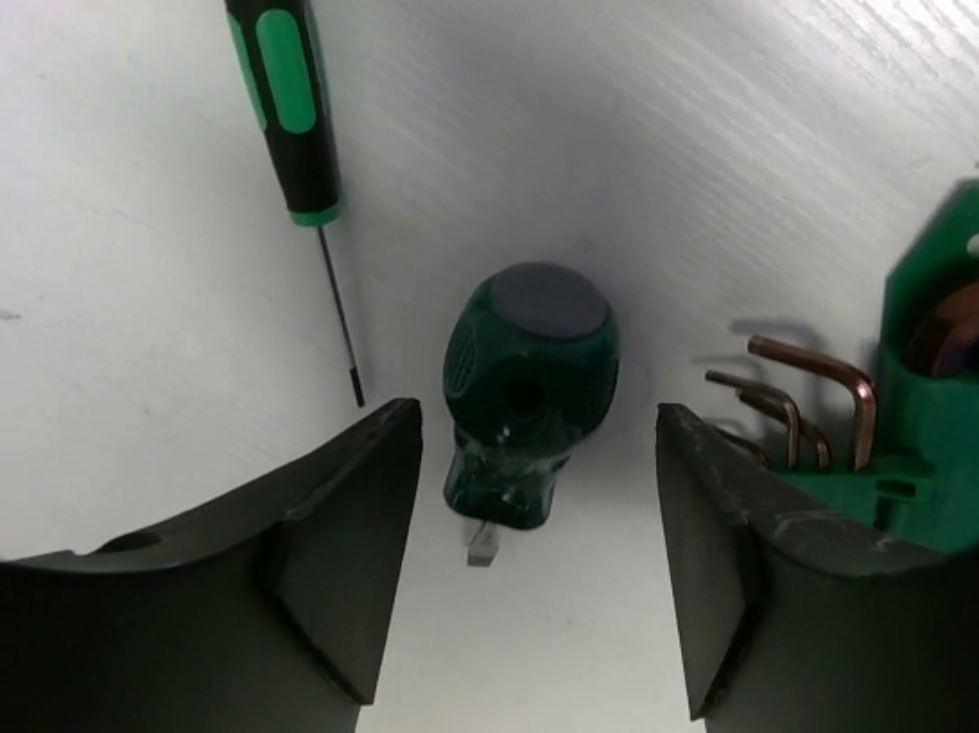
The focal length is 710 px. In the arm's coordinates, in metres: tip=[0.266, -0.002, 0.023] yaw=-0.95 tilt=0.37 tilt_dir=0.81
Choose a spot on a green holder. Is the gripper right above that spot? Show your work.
Green holder: at (974, 457)
Going straight down, the gripper lands at: (534, 417)
Offset right in the picture ≈ 0.093 m
Offset up in the picture ≈ -0.006 m
Picture right, in the arm's axes = (cos(yaw), sin(yaw)) = (cos(-0.95), sin(-0.95)) = (0.582, -0.813)
Picture up, in the arm's axes = (-sin(yaw), cos(yaw)) = (0.813, 0.582)
Move = offset right × picture right + offset up × picture up = 0.093 × (0.582, -0.813) + (-0.006) × (0.813, 0.582) = (0.049, -0.079) m
Target = tip + move = (0.266, -0.002) + (0.049, -0.079) = (0.315, -0.081) m
Distance to move = √(0.049² + (-0.079)²) = 0.093 m
Lined up (within 0.02 m)? 0.093 ≥ 0.02, so no
